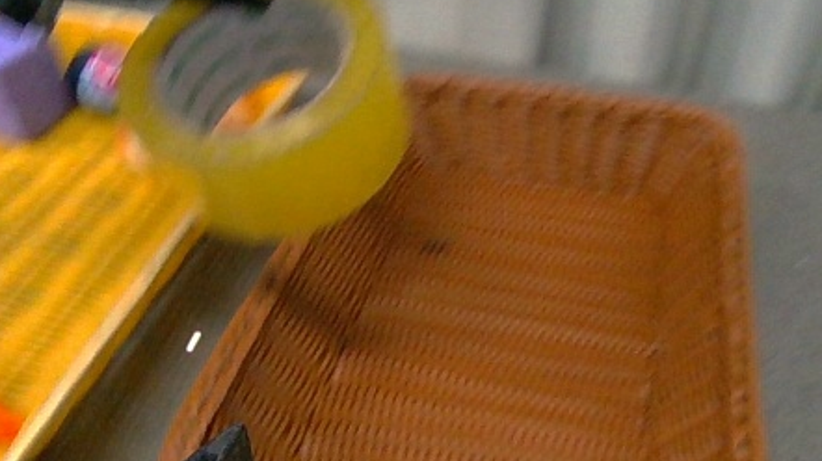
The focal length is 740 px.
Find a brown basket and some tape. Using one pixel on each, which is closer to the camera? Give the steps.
Brown basket: at (490, 387), depth ≈ 39.5 cm
Tape: at (279, 179), depth ≈ 28.1 cm
Depths: 28.1 < 39.5
Closer: tape
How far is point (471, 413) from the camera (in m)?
0.38
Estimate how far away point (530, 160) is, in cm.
52.0
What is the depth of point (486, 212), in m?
0.51
